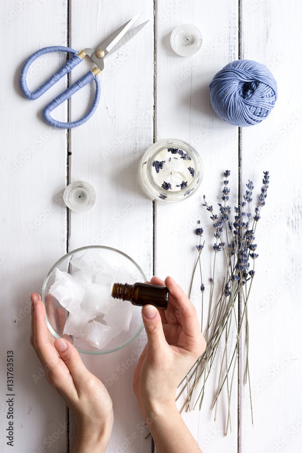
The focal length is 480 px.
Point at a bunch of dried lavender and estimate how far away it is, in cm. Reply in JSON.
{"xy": [228, 291], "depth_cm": 57.7}
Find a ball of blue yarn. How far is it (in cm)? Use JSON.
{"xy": [243, 92], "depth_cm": 54.6}
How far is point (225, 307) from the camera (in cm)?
58.3
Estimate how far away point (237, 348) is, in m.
0.583
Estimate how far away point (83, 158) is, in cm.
58.5
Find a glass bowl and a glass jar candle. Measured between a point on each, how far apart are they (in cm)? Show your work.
Glass bowl: pixel (120, 275), depth ≈ 52.9 cm
Glass jar candle: pixel (170, 171), depth ≈ 54.8 cm
Offset in the image plane ≈ 13.1 cm
Depth offset = 54.8 − 52.9 = 1.9 cm
Distance = √(offset in the image plane² + depth offset²) = √(13.1² + 1.9²) = 13.2 cm
